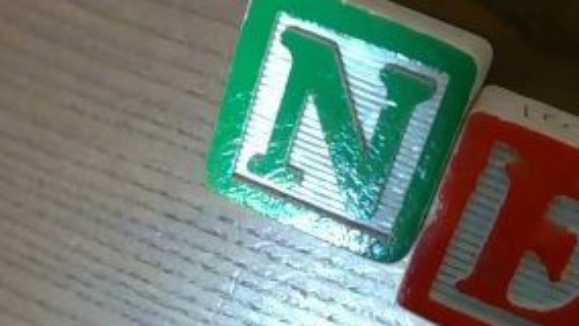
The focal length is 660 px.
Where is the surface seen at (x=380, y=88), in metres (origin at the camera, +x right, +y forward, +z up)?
(0.011, 0.081, 0.009)

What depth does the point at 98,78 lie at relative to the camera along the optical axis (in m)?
0.128

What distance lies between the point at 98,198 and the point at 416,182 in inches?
2.93

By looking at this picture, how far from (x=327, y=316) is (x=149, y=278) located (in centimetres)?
3.7

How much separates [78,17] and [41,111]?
0.066ft

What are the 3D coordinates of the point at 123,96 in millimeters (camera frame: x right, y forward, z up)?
(-30, 128, 12)

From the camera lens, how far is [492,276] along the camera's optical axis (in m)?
0.080

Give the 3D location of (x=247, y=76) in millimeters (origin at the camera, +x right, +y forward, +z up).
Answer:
(-5, 86, 11)

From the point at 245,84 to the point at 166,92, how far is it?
4.2 centimetres

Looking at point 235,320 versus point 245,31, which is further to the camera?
point 235,320

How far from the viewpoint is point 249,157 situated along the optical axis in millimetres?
88

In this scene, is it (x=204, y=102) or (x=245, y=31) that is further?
(x=204, y=102)

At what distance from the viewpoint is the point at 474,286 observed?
81mm

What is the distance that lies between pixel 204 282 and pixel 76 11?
55mm

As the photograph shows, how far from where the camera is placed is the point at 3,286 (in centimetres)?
14.7

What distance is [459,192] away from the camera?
8.0 cm

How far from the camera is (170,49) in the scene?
0.402 feet

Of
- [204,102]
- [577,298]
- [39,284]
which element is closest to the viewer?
[577,298]

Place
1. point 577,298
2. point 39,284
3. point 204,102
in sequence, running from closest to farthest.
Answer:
1. point 577,298
2. point 204,102
3. point 39,284

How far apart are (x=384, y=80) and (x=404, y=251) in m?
0.022

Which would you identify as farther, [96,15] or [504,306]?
[96,15]

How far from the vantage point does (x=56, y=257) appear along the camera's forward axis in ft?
0.462

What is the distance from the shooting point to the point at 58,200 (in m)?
0.137
